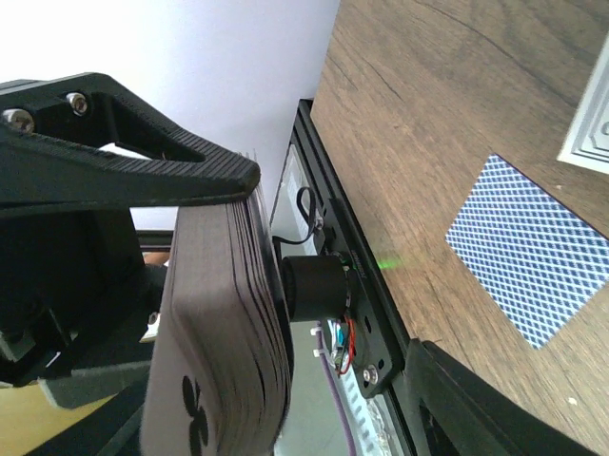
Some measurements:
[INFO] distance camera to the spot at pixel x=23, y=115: 9.8cm.
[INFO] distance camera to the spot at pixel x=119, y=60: 45.6cm.
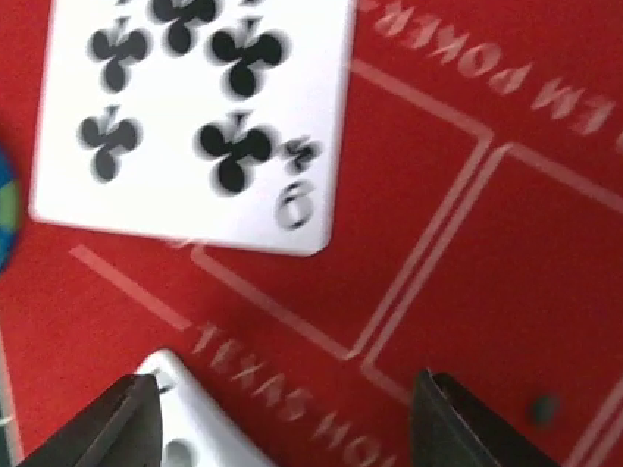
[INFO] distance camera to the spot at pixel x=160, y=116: 10.8cm.
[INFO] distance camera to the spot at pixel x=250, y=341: 10.6cm.
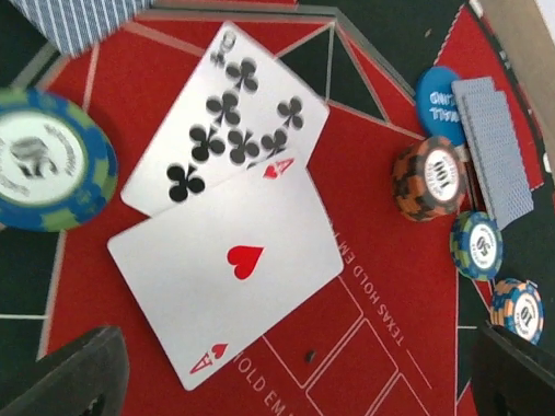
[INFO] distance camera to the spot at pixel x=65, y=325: 13.6cm.
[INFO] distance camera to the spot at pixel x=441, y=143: 21.3cm.
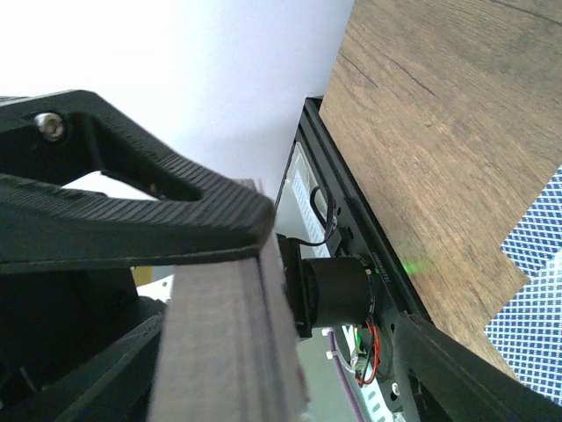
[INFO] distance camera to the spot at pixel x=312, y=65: 48.2cm.
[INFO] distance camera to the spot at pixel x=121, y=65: 43.4cm.
